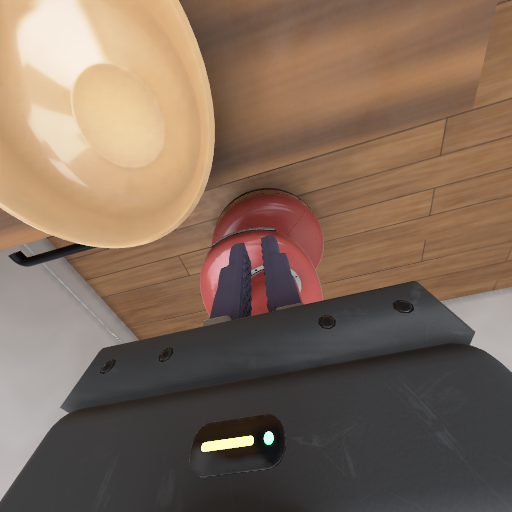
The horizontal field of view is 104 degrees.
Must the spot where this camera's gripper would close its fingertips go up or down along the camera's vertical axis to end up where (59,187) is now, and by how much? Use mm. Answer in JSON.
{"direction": "up", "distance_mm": 37}

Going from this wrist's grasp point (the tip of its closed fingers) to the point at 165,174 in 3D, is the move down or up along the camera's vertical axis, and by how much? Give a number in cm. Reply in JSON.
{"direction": "up", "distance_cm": 4.8}

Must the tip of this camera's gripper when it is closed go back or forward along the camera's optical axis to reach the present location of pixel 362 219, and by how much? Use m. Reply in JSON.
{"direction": "forward", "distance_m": 0.773}

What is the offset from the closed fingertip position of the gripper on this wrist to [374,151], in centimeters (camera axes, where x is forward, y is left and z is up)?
(63.0, -46.5, 40.6)

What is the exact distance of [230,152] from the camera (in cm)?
13.4

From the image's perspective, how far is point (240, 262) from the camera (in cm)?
12.4

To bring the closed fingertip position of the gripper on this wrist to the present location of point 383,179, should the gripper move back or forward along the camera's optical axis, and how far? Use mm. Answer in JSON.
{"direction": "forward", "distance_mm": 684}

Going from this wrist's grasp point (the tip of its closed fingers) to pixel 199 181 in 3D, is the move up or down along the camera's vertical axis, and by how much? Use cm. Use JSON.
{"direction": "up", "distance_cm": 3.2}

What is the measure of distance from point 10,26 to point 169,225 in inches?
4.31

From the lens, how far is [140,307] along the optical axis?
117.5cm

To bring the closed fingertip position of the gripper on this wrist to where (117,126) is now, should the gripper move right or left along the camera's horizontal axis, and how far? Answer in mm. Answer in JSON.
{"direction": "left", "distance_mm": 83}

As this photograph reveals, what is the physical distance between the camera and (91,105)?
4.49 inches

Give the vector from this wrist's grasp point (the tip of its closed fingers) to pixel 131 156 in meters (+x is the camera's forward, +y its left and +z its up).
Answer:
(-0.025, 0.079, 0.060)

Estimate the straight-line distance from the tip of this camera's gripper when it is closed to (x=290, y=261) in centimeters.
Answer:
37.0

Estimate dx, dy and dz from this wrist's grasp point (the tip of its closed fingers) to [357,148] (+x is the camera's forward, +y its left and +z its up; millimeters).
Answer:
(623, -395, 414)

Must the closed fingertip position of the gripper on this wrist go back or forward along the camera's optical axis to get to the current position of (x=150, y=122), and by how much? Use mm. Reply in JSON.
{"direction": "back", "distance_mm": 34}

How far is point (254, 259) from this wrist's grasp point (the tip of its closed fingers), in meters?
0.354

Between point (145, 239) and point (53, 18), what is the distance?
106 mm

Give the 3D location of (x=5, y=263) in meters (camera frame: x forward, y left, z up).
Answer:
(0.784, 0.984, -0.029)

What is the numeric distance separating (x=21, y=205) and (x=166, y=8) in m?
0.114
